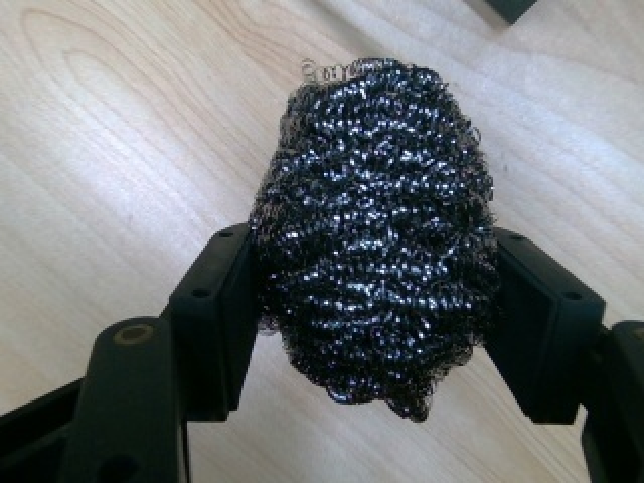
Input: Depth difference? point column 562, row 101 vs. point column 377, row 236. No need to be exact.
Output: 9 cm
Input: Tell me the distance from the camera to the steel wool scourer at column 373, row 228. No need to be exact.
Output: 7 cm
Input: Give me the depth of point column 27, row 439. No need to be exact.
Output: 6 cm
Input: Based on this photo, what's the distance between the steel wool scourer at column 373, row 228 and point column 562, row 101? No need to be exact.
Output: 13 cm
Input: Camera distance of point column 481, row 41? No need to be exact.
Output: 16 cm
